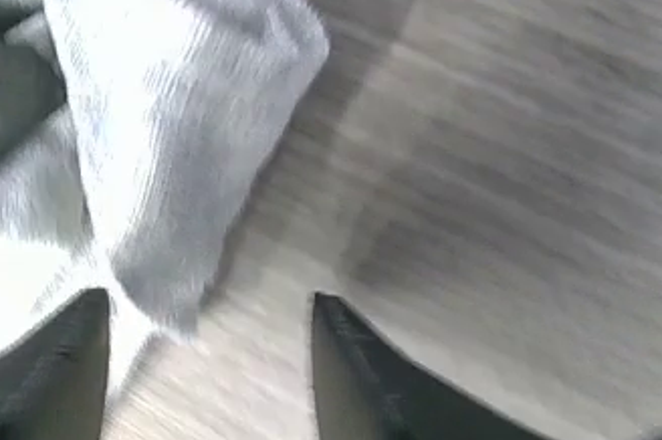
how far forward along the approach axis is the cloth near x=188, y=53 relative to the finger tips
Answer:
1.4 cm
